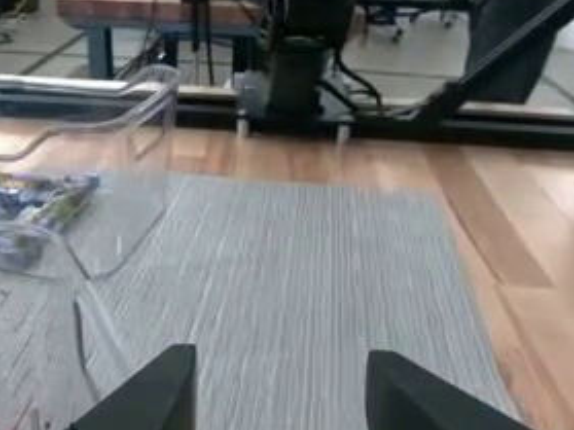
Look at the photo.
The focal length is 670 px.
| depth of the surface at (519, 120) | 81 centimeters. |
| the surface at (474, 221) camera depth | 58 centimeters. |
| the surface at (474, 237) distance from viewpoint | 55 centimeters. |
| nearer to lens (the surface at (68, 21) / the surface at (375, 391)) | The surface at (375, 391). |
